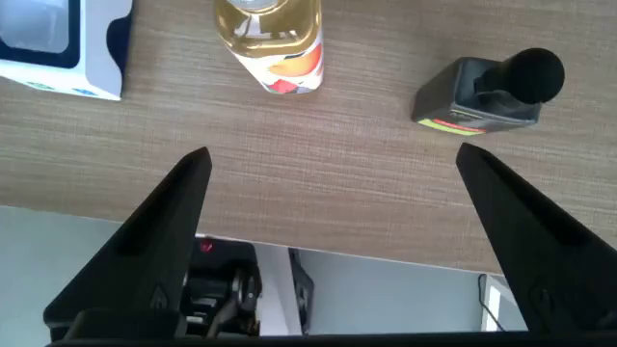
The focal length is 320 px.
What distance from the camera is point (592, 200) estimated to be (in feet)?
0.987

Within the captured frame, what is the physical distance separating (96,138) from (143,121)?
0.174 ft

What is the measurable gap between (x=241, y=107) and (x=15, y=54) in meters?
0.193

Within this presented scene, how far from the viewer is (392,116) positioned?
1.004 feet

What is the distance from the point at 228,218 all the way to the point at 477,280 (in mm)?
978

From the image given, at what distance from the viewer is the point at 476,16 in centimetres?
29.9

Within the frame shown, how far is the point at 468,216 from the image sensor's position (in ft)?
1.004

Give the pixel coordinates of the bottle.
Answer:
(270, 39)

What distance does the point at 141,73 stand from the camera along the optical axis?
12.63 inches

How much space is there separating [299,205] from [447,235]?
148 mm

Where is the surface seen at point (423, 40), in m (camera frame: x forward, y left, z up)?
(0.302, -0.111, 0.128)

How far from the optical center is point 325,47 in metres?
0.309

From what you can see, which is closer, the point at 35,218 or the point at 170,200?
the point at 170,200

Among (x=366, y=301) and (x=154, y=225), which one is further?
(x=366, y=301)

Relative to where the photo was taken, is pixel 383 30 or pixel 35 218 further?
pixel 35 218

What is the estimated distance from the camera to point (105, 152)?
0.324m

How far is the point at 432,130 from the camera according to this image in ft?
1.001

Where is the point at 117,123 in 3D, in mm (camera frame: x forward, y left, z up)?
(323, 197, 50)

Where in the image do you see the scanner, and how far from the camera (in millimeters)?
(63,48), 265 millimeters
